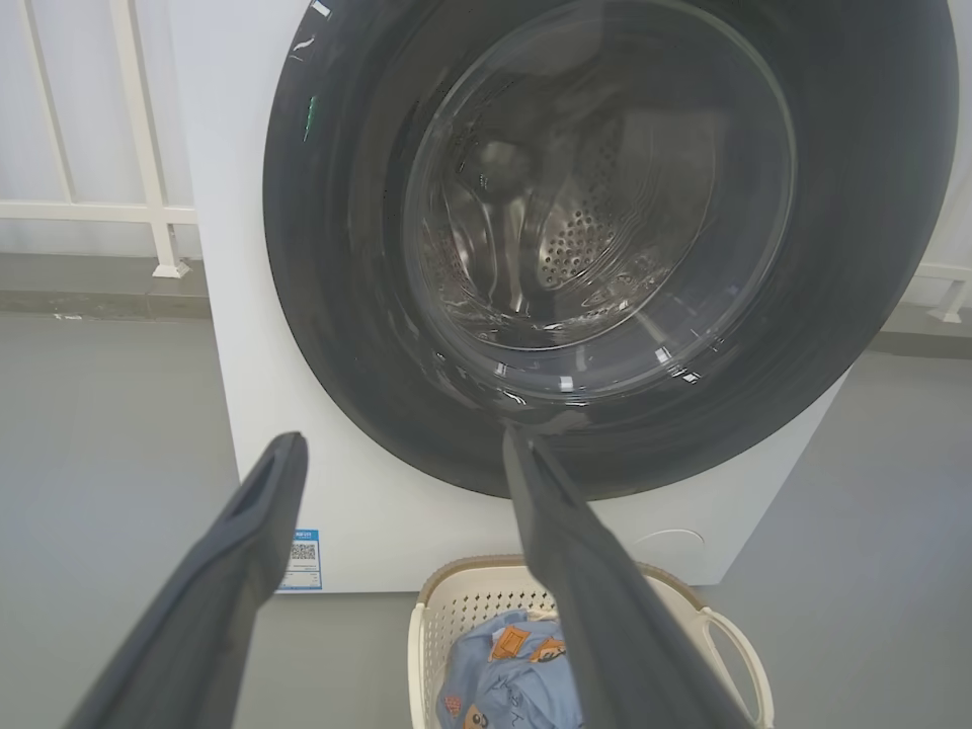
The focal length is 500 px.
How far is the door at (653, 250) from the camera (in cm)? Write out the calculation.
Actual size ≈ 46.6 cm
Endpoints: (267, 250), (924, 250)
Size in pixels = 924 − 267 = 657 px
Distance from the camera = focal length × actual size / size in pixels = 500 × 46.6 / 657 = 35.5 cm
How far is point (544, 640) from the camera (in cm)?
46.1
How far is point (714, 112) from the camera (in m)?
0.351
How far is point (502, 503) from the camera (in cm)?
51.5
